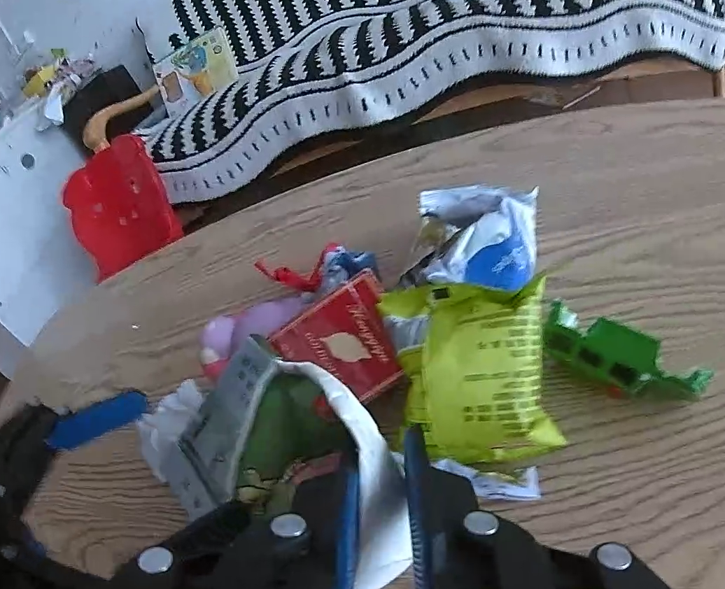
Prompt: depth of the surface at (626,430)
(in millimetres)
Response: Approximately 154 mm.

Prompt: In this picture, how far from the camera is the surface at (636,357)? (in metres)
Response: Approximately 0.143 m.

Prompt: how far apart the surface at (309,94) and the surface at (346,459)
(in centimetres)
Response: Approximately 87.1 cm.

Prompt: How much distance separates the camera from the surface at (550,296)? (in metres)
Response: Approximately 0.220 m.

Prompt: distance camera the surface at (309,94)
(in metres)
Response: Approximately 0.830 m.

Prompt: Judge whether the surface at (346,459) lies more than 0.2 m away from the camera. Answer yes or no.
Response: No.

